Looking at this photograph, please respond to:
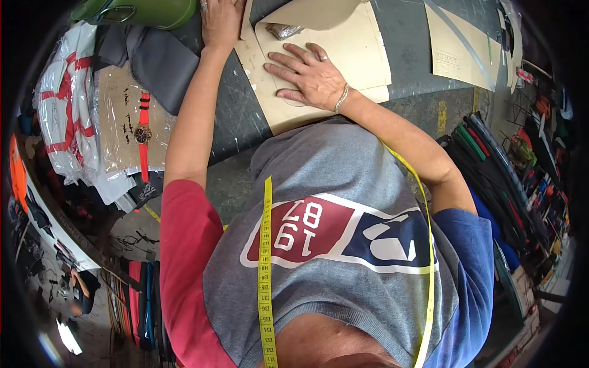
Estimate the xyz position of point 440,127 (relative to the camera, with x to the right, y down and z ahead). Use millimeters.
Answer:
(1549, -701, 1526)

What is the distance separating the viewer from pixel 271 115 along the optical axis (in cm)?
38.0

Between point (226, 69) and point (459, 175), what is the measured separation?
47.3 cm

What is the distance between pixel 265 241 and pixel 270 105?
294 millimetres

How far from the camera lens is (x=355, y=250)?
181mm

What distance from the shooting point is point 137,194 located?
45.4 centimetres

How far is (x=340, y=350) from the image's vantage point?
12.0 cm

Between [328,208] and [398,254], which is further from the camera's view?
[328,208]

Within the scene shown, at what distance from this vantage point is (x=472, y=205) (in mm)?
203

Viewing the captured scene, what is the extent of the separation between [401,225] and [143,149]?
56.2 centimetres

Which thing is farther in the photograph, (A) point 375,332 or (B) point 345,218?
(B) point 345,218

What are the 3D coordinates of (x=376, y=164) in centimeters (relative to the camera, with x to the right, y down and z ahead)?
(11.9, -4.3, 26.6)

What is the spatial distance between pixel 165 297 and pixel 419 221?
0.33m

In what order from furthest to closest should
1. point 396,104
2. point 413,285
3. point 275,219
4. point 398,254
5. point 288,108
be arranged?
point 396,104 → point 288,108 → point 275,219 → point 398,254 → point 413,285

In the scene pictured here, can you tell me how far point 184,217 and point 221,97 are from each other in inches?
10.39

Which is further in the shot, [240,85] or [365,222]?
[240,85]

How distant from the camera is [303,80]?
0.30m

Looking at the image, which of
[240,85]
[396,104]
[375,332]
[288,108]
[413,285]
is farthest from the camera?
[396,104]

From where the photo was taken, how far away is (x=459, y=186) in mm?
218

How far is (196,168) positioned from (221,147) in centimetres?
15.2

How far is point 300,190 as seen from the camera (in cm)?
26.3

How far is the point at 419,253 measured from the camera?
0.582 ft

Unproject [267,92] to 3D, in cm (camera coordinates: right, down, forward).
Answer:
(-6.3, -20.5, 34.7)
